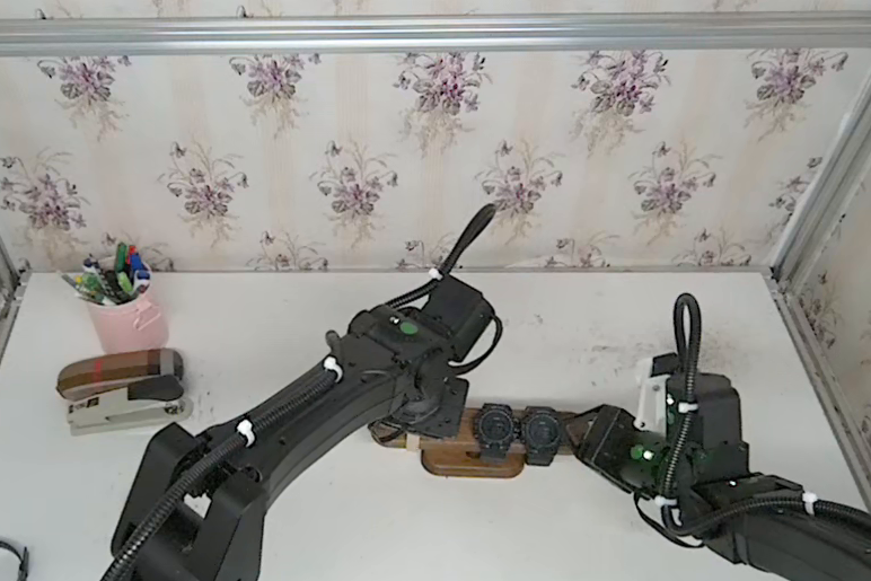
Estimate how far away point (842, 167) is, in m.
1.102
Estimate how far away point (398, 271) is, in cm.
125.2
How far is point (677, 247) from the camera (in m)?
1.243
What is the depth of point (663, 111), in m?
1.075
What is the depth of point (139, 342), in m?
1.095
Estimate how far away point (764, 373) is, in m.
1.112
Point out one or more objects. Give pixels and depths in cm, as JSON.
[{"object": "pink pen cup", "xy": [135, 325], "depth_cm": 104.7}, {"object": "pens in cup", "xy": [119, 282], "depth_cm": 103.4}, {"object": "brown and white stapler", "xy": [129, 389], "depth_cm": 102.0}]
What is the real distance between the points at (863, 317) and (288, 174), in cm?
79.9
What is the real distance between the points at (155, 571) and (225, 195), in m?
0.691
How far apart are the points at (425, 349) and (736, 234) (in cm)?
75.5
